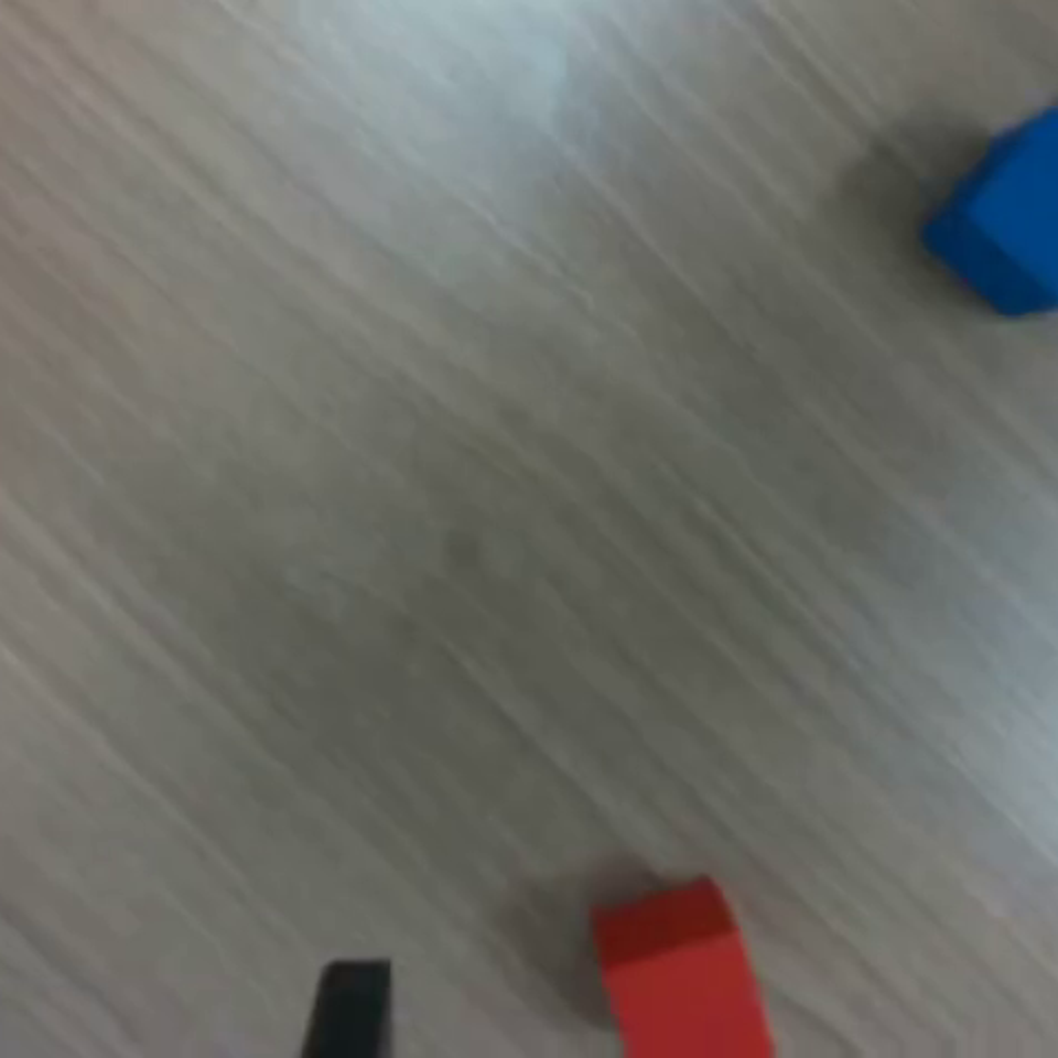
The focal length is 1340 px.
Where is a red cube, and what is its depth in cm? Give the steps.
Location: (677, 979)
Endpoints: (611, 1004), (750, 963)
Size in pixels = sqrt((750 - 611)^2 + (1004 - 963)^2) = 145 px
True size: about 2.6 cm
Distance from the camera = focal length * true size / size in pixels = 1340 * 2.6 / 145 = 24.0 cm
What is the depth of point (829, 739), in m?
0.26
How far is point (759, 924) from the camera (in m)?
0.27
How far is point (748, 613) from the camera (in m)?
0.26
